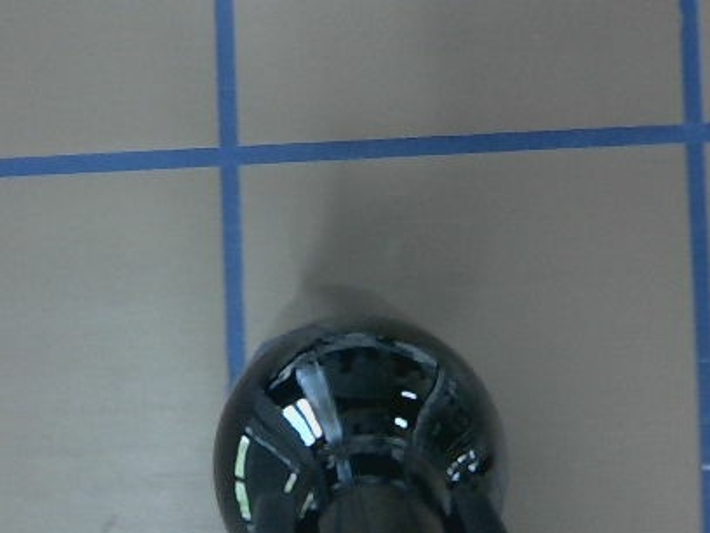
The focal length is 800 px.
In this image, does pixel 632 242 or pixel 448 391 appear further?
pixel 632 242

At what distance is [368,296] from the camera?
417 millimetres

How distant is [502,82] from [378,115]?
6.6 cm

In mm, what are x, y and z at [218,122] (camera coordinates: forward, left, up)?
(412, 71, 74)

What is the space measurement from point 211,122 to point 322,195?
0.07m

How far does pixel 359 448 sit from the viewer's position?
0.17 m

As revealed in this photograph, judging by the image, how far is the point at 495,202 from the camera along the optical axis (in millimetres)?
420

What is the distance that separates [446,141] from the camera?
1.373 feet

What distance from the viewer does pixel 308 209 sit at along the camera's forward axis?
415 mm

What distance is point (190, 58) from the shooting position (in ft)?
1.35

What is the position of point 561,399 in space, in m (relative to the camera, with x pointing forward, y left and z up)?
(0.424, -0.106, -0.069)

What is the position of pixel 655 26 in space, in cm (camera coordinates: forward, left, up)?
(42.3, -15.5, 12.4)

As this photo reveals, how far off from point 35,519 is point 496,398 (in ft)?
0.81

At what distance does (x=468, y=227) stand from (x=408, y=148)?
51mm

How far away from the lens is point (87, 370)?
16.15 inches

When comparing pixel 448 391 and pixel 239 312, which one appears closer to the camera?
pixel 448 391

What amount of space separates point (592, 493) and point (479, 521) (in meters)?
0.30

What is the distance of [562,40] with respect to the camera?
0.42 meters

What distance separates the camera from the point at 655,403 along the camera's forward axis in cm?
42.6

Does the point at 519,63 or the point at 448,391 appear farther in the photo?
the point at 519,63

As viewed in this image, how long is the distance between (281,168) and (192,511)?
7.20 inches
